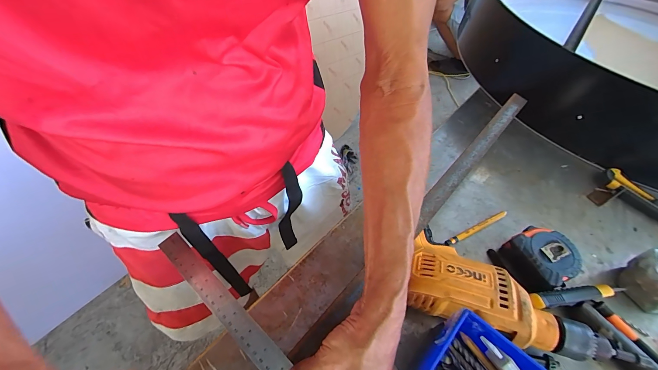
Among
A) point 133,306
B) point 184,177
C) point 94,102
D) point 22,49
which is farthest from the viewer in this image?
point 133,306

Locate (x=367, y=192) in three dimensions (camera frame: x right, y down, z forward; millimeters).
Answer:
(40, 8, 301)

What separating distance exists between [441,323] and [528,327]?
94 millimetres

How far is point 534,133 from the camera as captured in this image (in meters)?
0.606

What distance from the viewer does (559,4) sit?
3.300 ft

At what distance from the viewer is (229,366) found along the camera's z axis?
335mm

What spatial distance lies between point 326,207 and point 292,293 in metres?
0.200

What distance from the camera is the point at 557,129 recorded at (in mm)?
589

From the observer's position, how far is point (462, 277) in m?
0.349

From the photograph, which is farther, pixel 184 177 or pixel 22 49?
pixel 184 177

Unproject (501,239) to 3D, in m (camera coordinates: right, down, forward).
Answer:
(0.271, 0.085, 0.452)

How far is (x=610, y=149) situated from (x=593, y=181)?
6.5 centimetres

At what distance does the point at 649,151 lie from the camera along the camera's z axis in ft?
1.640

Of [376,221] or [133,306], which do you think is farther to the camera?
[133,306]

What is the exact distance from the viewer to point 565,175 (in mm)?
545

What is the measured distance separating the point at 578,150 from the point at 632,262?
24.9cm

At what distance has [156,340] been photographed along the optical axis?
1.020m

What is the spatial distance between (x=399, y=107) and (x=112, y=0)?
22.5 cm

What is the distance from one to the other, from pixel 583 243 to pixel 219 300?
0.551 meters

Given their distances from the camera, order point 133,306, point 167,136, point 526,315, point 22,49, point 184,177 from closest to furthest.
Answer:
point 22,49
point 167,136
point 184,177
point 526,315
point 133,306

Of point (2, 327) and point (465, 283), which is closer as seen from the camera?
point (2, 327)

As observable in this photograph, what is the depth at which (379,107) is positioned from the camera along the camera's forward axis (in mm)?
295

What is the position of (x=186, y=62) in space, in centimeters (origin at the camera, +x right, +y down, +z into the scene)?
(-10.9, -9.4, 22.1)
